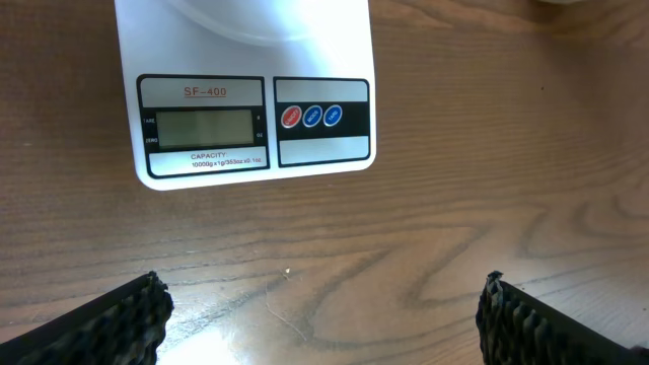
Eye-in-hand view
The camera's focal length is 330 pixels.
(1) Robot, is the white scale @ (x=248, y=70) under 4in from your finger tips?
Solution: no
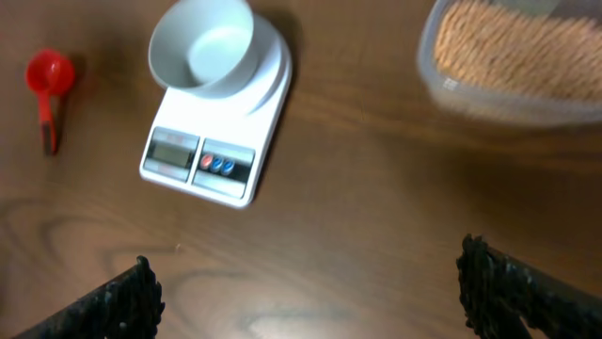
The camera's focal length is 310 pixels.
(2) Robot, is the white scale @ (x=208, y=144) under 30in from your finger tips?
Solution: yes
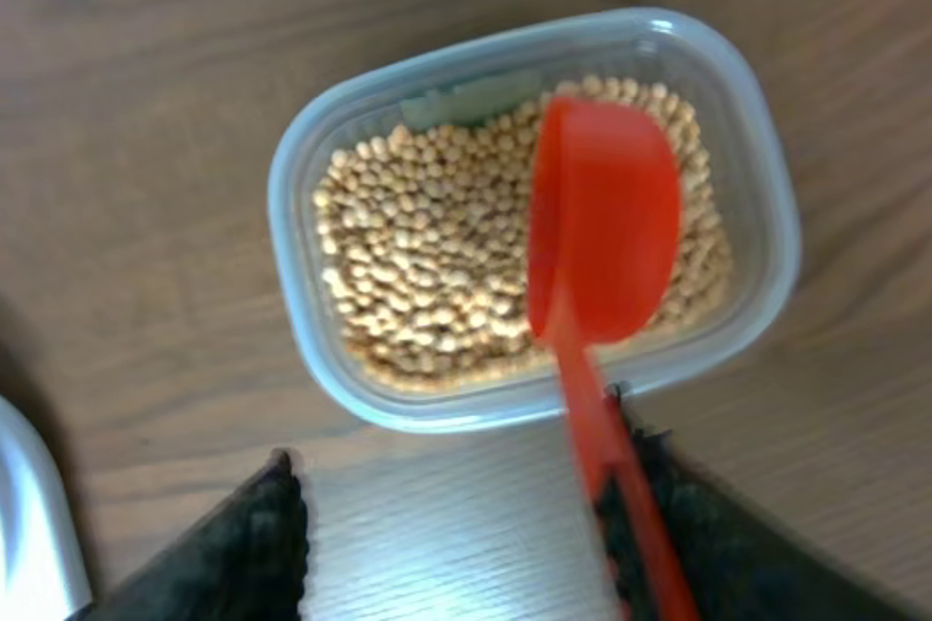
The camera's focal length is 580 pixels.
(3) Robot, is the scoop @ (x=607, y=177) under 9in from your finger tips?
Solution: yes
